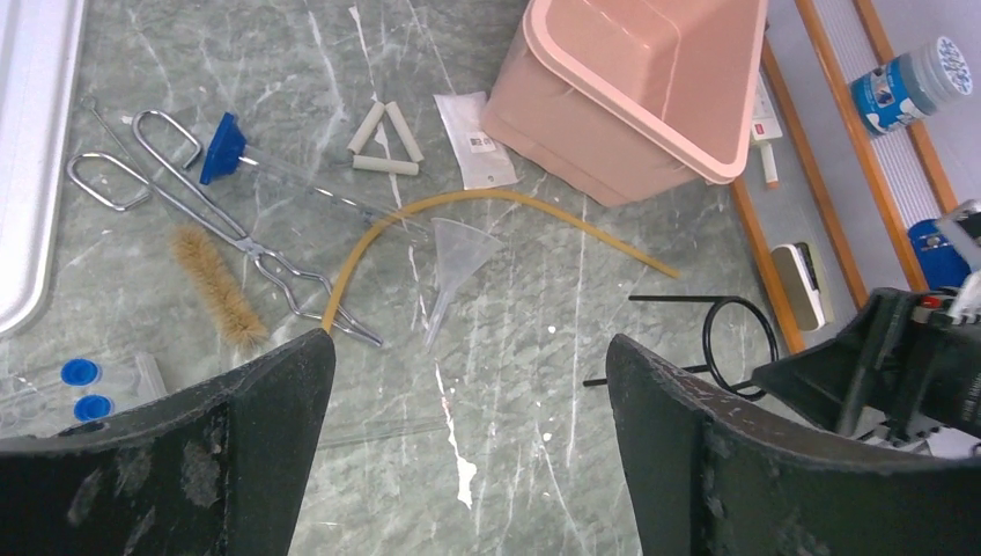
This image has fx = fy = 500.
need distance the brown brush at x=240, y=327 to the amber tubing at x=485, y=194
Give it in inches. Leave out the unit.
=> 9.2
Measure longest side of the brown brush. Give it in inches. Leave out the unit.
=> 3.7
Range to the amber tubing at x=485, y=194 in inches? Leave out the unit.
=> 18.1
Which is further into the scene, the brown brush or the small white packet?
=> small white packet
